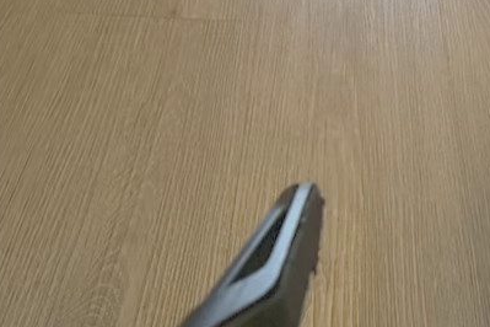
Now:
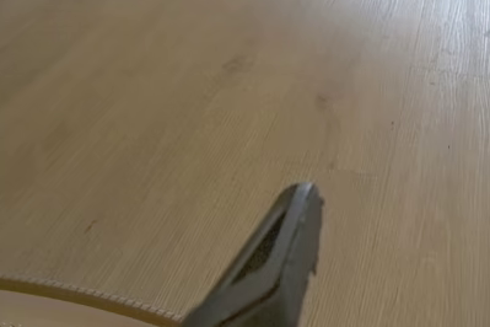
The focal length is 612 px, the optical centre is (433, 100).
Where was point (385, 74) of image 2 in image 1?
out of view
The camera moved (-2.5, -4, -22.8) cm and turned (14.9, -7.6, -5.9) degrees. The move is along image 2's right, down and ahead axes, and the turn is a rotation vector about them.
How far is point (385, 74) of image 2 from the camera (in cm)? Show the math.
Same point in image 1: out of view, so can't triangulate
Depth by eye ≈ 104.3 cm
